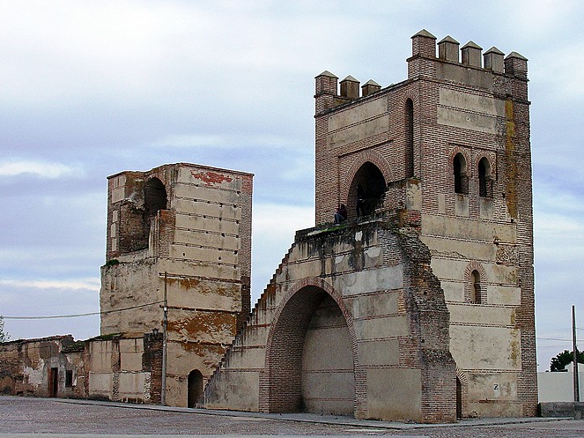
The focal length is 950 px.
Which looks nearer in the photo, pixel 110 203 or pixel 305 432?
pixel 305 432

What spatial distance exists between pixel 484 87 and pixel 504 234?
4420 mm

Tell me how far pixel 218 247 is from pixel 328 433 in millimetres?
20009

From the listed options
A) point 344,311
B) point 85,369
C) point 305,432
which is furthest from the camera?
point 85,369

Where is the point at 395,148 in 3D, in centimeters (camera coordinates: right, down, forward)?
(302, -207, 2783)

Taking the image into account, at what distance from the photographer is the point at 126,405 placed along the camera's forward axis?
3315 cm

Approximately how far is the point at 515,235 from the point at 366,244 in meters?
5.40

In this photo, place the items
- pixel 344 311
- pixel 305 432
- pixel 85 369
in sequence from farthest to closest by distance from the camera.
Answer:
pixel 85 369 > pixel 344 311 > pixel 305 432

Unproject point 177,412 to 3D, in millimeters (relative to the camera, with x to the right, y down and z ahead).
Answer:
(-3498, 5893, 28876)

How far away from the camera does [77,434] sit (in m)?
19.2

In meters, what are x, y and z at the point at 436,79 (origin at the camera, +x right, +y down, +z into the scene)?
(4.15, -4.00, 27.28)

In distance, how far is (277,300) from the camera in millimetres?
28355

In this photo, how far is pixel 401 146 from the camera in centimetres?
2759

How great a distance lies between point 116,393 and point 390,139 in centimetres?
1573

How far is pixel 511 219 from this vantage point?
28.0 meters

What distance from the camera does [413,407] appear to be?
23.1 m

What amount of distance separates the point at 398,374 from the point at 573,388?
73.7 feet

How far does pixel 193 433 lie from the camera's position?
64.6ft

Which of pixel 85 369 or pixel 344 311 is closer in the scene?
pixel 344 311

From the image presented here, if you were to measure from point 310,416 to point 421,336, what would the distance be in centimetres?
483

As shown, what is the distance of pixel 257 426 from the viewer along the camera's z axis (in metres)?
22.1

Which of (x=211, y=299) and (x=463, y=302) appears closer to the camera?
(x=463, y=302)

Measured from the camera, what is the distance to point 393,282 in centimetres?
2416
